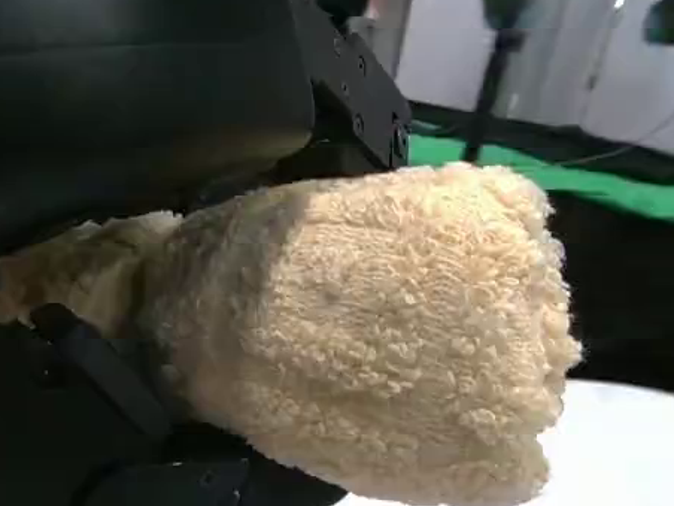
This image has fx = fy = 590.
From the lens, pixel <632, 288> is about 73 cm away.
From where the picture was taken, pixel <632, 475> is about 35 cm away.
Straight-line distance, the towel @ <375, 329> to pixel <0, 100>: 5 cm.
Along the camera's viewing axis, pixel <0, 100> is 6 cm out.
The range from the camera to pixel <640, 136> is 160 cm.
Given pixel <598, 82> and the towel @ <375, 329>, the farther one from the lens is pixel <598, 82>.
